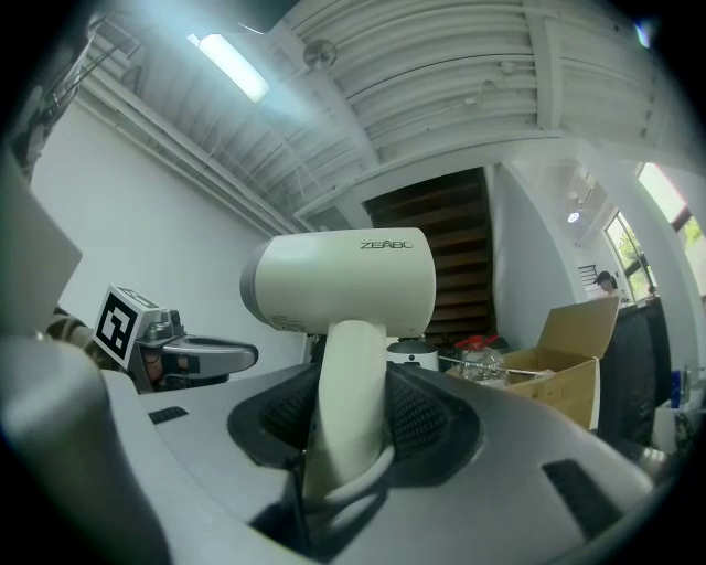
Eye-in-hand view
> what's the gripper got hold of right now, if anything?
It's holding a white hair dryer by the handle.
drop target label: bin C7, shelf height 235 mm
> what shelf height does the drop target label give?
The label gives a shelf height of 235 mm.
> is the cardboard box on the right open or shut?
open, flap up
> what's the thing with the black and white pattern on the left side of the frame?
It's a white cube-shaped block with a square black fiducial marker on it.
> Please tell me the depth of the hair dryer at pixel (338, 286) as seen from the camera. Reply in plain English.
The hair dryer at pixel (338, 286) is at a depth of 9 cm.
